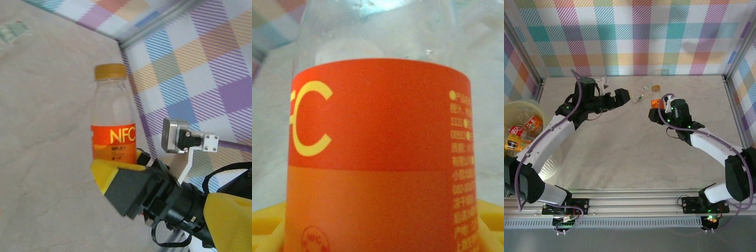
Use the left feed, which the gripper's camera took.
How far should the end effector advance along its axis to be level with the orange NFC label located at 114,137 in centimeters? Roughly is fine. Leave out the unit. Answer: 14
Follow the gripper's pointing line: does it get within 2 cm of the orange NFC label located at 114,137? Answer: Nope
